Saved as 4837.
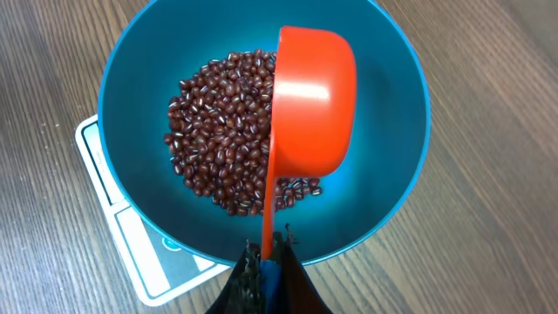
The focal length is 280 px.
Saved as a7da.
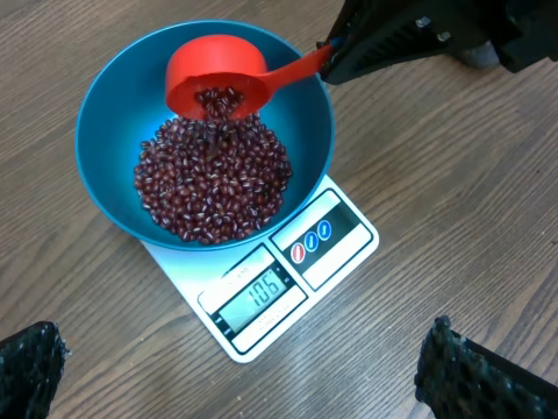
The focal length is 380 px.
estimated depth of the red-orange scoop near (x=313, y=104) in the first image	4 inches.
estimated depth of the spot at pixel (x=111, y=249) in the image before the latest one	8 inches.
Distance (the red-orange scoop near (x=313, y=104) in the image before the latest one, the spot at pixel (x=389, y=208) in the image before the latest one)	3 inches.
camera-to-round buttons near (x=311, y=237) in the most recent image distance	12 inches.
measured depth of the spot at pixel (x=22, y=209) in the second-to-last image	9 inches.
